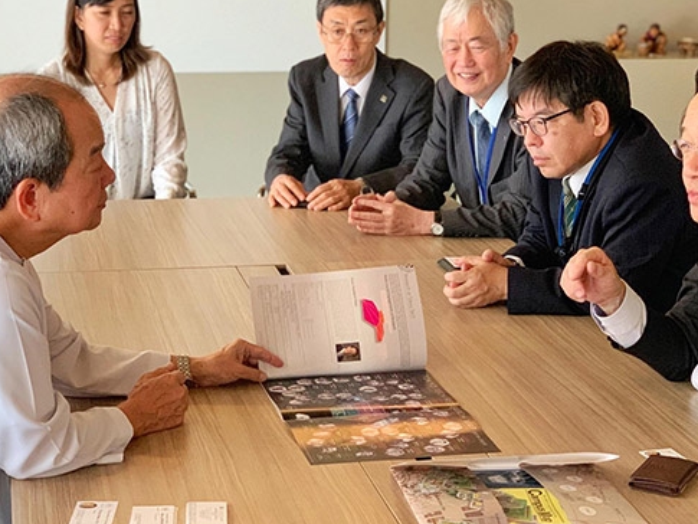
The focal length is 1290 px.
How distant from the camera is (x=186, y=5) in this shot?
619 centimetres

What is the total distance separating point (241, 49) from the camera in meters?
6.29

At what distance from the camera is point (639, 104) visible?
6375mm

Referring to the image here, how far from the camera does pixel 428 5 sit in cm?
636

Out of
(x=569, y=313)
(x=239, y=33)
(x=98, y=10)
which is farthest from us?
(x=239, y=33)

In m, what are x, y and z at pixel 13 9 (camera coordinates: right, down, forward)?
(-1.57, -1.18, 6.03)

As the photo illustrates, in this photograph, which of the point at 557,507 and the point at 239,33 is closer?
the point at 557,507

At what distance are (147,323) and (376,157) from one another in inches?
84.2

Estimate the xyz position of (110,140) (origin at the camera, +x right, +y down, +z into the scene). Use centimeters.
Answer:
(-92, -47, 496)

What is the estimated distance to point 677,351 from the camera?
252cm

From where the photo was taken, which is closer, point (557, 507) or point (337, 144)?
point (557, 507)

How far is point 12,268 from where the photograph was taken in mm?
2082

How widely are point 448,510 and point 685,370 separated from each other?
84 centimetres

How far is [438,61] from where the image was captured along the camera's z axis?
643cm

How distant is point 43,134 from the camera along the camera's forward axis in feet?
6.99

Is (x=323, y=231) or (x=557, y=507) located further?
(x=323, y=231)

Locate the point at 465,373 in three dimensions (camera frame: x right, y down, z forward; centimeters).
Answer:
(23, 22, 258)

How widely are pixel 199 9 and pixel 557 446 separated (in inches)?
174

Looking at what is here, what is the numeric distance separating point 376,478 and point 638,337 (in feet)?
2.40

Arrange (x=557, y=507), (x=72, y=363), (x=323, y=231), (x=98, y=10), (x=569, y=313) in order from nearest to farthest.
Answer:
(x=557, y=507) < (x=72, y=363) < (x=569, y=313) < (x=323, y=231) < (x=98, y=10)

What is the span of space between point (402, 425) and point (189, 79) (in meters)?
4.32

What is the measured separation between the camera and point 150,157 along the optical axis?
5.05 m

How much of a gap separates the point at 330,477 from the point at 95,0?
3105 millimetres
